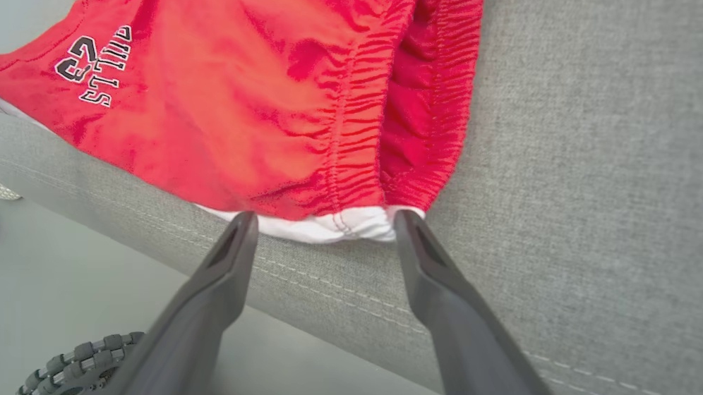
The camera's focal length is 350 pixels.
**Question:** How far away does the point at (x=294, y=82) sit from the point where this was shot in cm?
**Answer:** 15.1 centimeters.

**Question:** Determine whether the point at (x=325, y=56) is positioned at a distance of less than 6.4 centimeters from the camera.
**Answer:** Nope.

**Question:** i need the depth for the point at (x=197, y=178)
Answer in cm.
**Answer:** 17.7 centimeters.

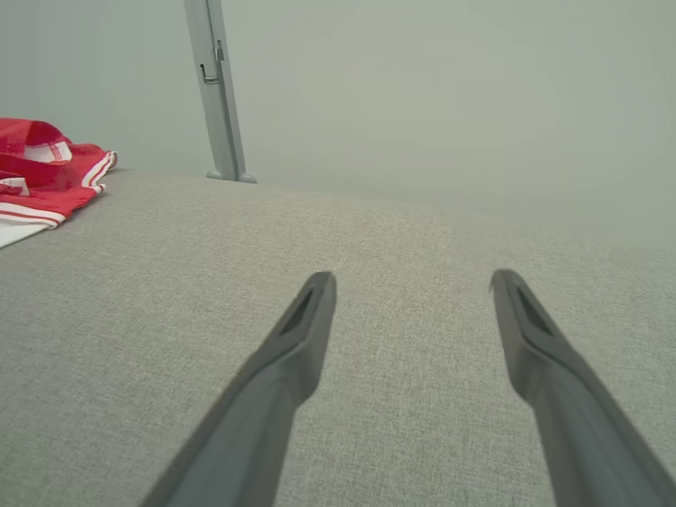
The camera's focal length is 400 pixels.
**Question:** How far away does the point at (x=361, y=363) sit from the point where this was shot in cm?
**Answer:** 24.9 centimeters.

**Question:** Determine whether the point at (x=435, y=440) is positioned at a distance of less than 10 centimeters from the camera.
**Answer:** Nope.

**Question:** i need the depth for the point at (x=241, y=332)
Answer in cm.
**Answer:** 27.6 centimeters.

